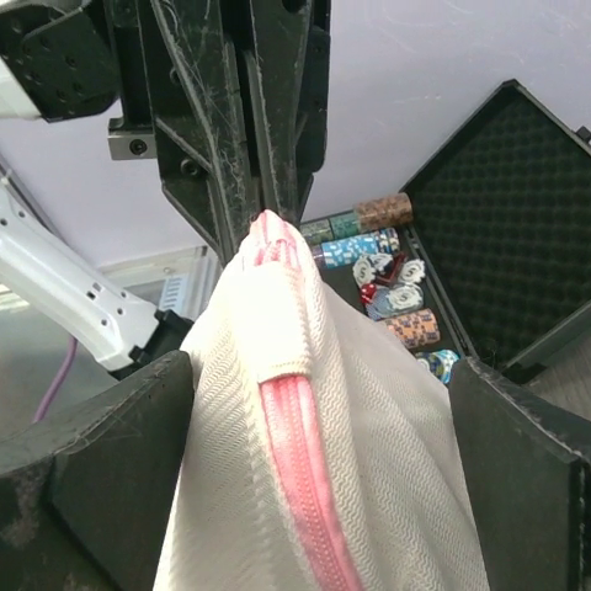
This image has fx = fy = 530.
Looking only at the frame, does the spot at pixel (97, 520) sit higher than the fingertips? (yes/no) No.
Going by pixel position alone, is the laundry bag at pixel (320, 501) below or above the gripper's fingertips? The laundry bag at pixel (320, 501) appears below the gripper's fingertips in the image.
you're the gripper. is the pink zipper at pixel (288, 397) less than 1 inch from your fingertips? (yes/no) No
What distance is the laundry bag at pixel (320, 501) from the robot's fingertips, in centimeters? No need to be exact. Measured from the fingertips, the laundry bag at pixel (320, 501) is 5 centimeters away.
